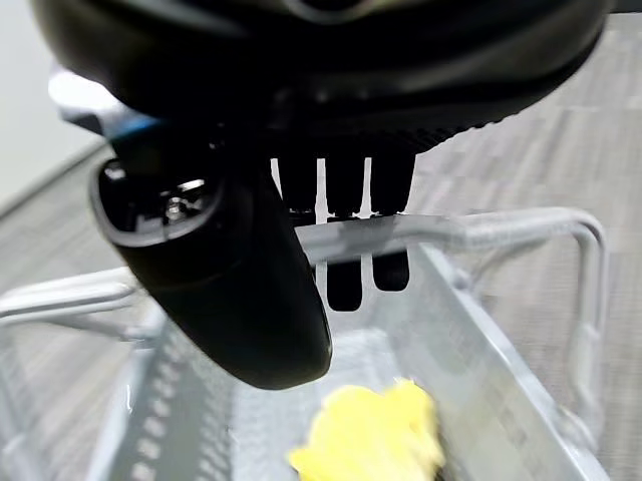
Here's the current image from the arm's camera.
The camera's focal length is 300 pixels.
**Question:** Can you tell how far the spot at pixel [448, 247] is from the camera?
**Answer:** 10.8 centimetres.

**Question:** closer to camera: the spot at pixel [551, 123] or the spot at pixel [336, 252]?
**Answer:** The spot at pixel [336, 252].

**Question:** How far does the camera sit from the spot at pixel [360, 235]?
**Answer:** 10.2 centimetres.

**Question:** Give me the range from the camera to the spot at pixel [512, 186].
**Answer:** 92.5 centimetres.

**Question:** I'd like the distance from the camera to the spot at pixel [626, 302].
**Answer:** 61.3 centimetres.

**Question:** What distance is there between the spot at pixel [489, 301] and the spot at pixel [551, 123]?
**Answer:** 81.0 centimetres.

**Question:** How far is the spot at pixel [489, 301] from where the picture was taken?
**Answer:** 70.3 centimetres.

